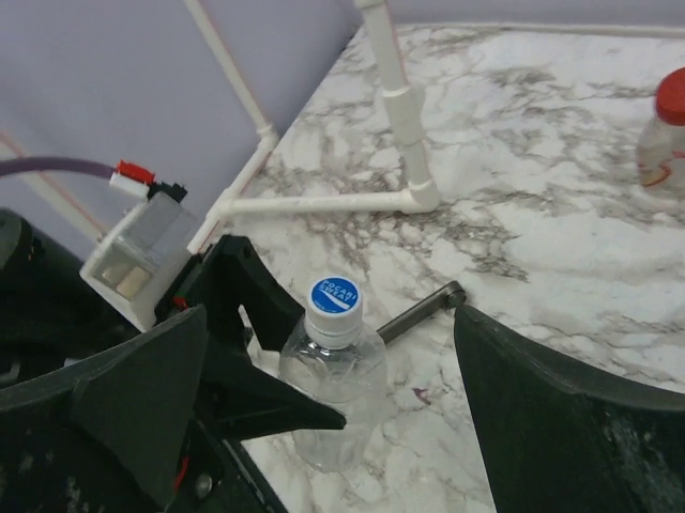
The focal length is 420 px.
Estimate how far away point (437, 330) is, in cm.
48.6
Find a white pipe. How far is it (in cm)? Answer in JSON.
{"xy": [241, 93], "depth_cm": 75.8}
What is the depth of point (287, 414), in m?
0.26
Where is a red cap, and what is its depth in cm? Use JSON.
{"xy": [665, 95], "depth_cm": 30.8}
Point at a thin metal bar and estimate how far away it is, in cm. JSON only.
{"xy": [451, 296], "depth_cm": 46.7}
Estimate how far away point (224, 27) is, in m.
0.71
